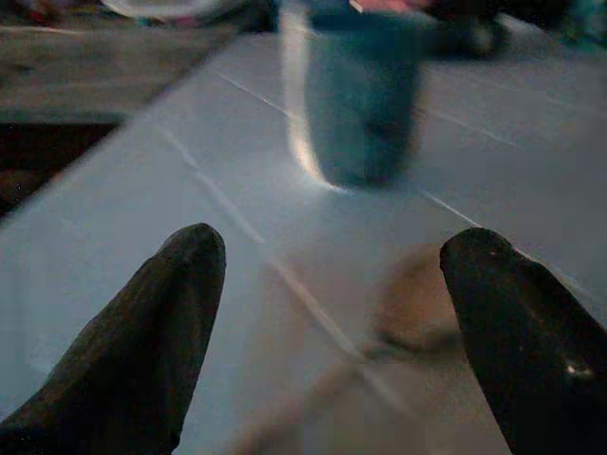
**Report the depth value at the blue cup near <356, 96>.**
19.1 centimeters

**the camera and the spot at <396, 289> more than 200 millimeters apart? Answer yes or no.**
no

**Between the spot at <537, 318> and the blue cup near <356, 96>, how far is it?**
14.9 centimeters

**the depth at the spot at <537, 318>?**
6.6 centimeters

